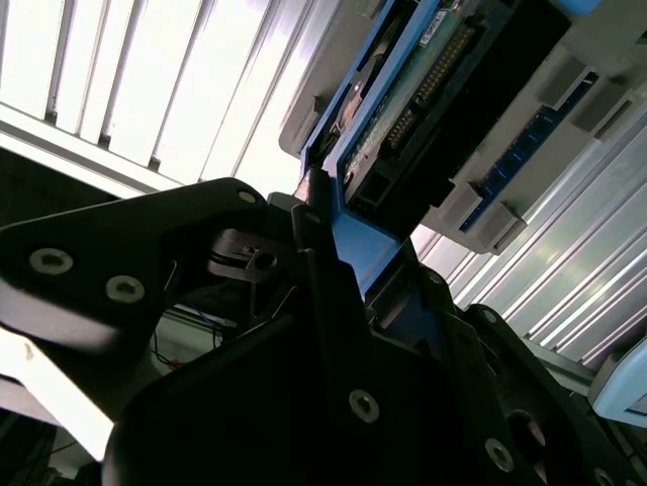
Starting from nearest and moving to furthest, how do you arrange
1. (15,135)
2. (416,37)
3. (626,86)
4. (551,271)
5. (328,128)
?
(416,37)
(328,128)
(626,86)
(15,135)
(551,271)

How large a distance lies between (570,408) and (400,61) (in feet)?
0.37

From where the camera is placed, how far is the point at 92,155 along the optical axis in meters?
0.31

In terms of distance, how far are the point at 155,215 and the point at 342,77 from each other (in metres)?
0.22

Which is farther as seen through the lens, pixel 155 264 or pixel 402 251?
pixel 402 251

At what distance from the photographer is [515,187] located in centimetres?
31.8

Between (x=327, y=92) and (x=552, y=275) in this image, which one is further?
(x=552, y=275)

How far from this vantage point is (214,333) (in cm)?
127.4

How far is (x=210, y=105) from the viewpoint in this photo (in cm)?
29.4

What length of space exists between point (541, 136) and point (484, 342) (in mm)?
220

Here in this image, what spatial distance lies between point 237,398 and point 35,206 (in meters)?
1.48

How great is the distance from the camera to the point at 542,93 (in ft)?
0.92

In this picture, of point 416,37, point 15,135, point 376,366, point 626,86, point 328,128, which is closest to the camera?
point 376,366

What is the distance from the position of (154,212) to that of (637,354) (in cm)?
45.7

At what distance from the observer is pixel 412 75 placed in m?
0.12

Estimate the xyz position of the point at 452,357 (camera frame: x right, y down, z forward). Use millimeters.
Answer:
(28, 25, 86)

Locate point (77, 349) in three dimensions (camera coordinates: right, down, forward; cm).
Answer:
(-4.1, 1.8, 6.5)

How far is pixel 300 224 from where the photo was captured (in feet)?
0.35

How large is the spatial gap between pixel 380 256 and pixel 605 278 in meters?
0.35

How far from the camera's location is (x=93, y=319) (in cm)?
6.2

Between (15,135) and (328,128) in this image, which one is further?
(15,135)

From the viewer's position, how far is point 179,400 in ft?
0.20

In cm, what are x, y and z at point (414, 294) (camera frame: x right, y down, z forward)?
(2.7, 1.6, 11.7)
